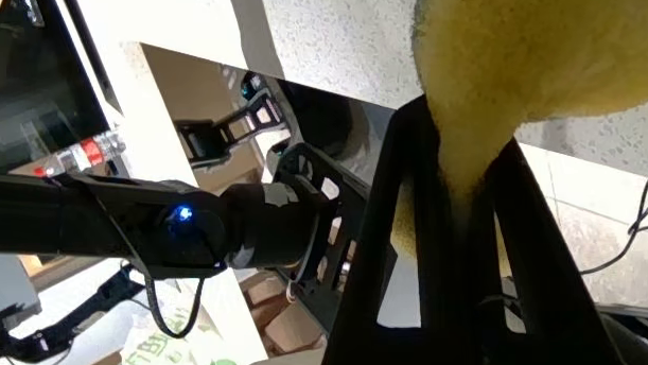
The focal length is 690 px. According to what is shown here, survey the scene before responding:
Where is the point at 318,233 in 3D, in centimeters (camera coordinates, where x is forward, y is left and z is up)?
(69.8, 0.3, -5.2)

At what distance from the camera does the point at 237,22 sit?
26.42 inches

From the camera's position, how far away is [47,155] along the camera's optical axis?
1.463 meters

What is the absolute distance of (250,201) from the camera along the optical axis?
67.7cm

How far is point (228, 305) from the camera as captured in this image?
1556 millimetres

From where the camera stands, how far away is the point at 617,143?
30.3cm

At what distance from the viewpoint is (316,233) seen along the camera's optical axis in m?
0.699

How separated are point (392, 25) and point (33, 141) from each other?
1.189 metres

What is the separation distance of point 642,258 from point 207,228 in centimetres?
105.5

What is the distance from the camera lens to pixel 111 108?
4.879 ft

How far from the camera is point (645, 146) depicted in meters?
0.289

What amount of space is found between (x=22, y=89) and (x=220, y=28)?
2.684ft

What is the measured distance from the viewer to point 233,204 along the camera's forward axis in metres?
0.668

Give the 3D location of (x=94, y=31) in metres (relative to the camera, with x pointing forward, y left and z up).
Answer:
(1.354, 0.441, 0.294)

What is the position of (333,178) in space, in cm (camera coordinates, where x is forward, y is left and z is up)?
(70.4, -1.2, 0.4)
